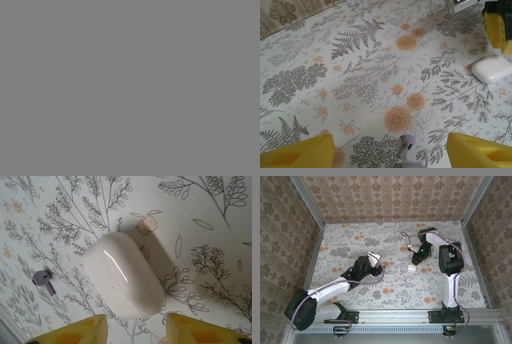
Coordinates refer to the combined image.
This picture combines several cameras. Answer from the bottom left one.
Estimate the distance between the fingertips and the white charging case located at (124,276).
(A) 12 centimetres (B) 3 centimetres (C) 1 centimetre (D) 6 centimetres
(B)
